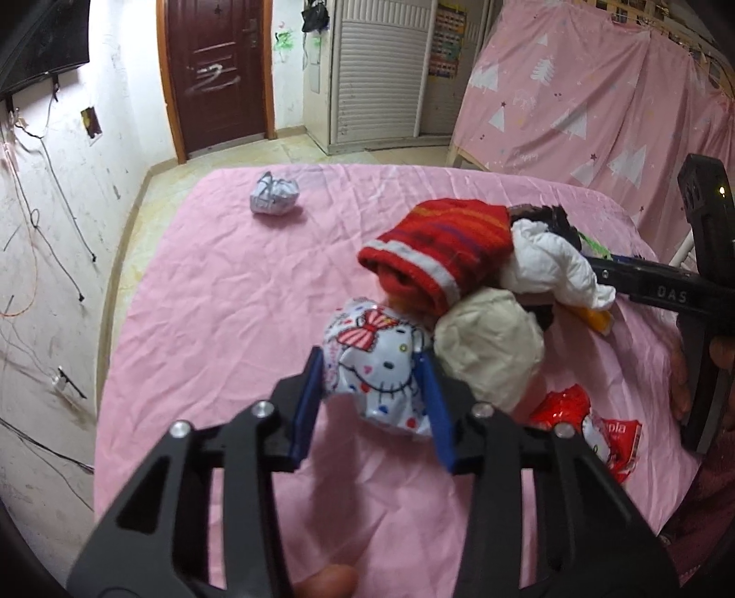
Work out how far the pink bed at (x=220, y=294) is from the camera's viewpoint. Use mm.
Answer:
154
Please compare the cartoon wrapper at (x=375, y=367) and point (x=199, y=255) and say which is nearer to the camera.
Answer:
cartoon wrapper at (x=375, y=367)
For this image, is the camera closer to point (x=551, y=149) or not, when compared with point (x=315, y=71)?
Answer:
Yes.
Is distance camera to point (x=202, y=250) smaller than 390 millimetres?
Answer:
Yes.
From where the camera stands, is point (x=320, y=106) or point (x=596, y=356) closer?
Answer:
point (x=596, y=356)
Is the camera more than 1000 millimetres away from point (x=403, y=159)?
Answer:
Yes.
